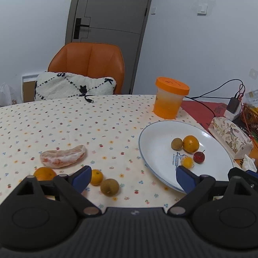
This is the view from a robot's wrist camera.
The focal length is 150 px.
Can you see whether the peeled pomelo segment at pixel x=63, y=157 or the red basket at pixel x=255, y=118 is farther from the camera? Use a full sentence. Of the peeled pomelo segment at pixel x=63, y=157 and the red basket at pixel x=255, y=118, the camera is farther from the red basket.
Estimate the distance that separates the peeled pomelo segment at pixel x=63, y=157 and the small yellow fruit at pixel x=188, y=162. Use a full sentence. distance from the peeled pomelo segment at pixel x=63, y=157 to the small yellow fruit at pixel x=188, y=162 is roughly 8.7 inches
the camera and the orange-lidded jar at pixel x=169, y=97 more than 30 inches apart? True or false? False.
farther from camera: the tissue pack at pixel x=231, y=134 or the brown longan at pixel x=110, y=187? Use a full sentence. As for the tissue pack at pixel x=231, y=134 and the brown longan at pixel x=110, y=187, the farther away is the tissue pack.
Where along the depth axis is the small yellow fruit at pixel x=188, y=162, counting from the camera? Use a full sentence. The z-distance from the camera to the small yellow fruit at pixel x=188, y=162 is 10.0 inches.
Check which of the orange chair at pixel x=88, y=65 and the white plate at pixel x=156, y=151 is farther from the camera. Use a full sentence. Of the pair the orange chair at pixel x=88, y=65 and the white plate at pixel x=156, y=151, the one farther out is the orange chair.
